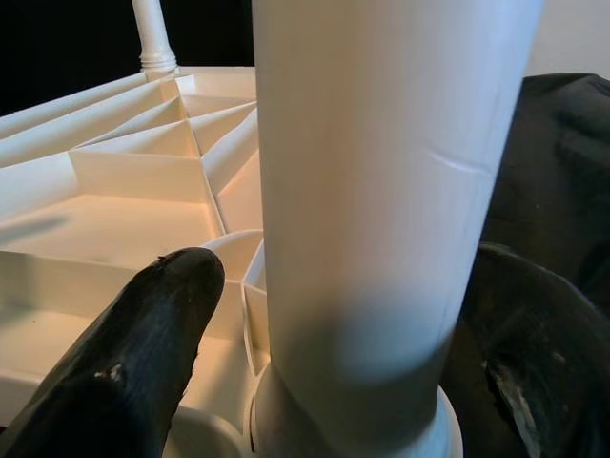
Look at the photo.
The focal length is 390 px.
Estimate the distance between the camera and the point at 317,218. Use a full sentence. The estimated depth of the point at 317,218 from the camera is 6.2 cm.
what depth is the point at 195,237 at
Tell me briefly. The depth at the point at 195,237 is 22.6 cm.
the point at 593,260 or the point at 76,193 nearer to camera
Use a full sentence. Out of the point at 593,260 and the point at 76,193, closest to the camera is the point at 593,260.
